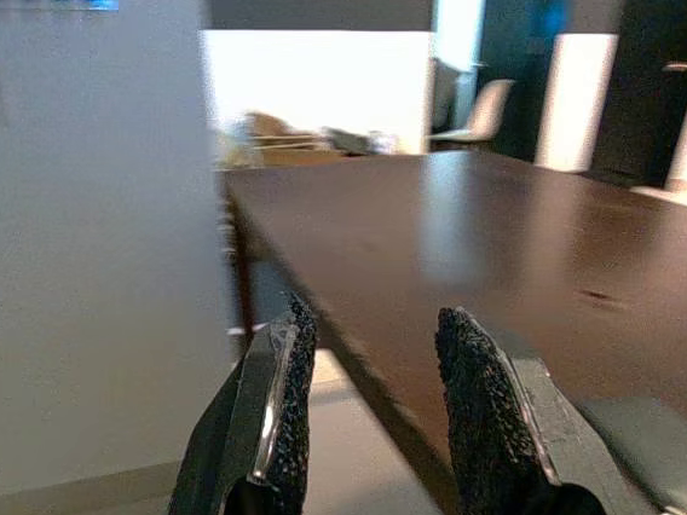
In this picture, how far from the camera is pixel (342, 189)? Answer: 81.5cm.
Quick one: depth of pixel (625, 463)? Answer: 24.9cm.
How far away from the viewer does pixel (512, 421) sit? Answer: 7.4cm.
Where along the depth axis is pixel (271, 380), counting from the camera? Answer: 8.0cm.
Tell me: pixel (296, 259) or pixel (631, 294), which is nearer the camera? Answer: Pixel (631, 294).
